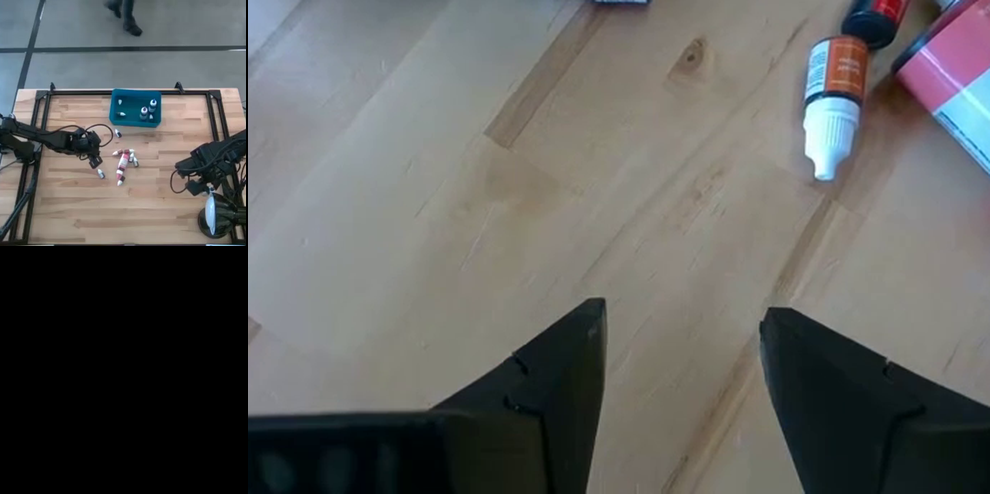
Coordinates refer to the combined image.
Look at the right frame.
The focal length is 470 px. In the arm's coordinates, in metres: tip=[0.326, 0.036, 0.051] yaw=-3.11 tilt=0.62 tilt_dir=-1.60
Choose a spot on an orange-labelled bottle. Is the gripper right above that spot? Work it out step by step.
Orange-labelled bottle: at (839, 101)
Going straight down, the gripper lands at: (671, 335)
Offset right in the picture ≈ 0.054 m
Offset up in the picture ≈ 0.073 m
Picture right, in the arm's axes = (cos(yaw), sin(yaw)) = (cos(-3.11), sin(-3.11)) = (-1.000, -0.032)
Picture up, in the arm's axes = (-sin(yaw), cos(yaw)) = (0.032, -1.000)
Move = offset right × picture right + offset up × picture up = 0.054 × (-1.000, -0.032) + 0.073 × (0.032, -1.000) = (-0.052, -0.075) m
New position = tip + move = (0.326, 0.036) + (-0.052, -0.075) = (0.274, -0.039) m
Distance to move = √((-0.052)² + (-0.075)²) = 0.091 m
Lined up (within 0.02 m)? 0.091 ≥ 0.02, so no
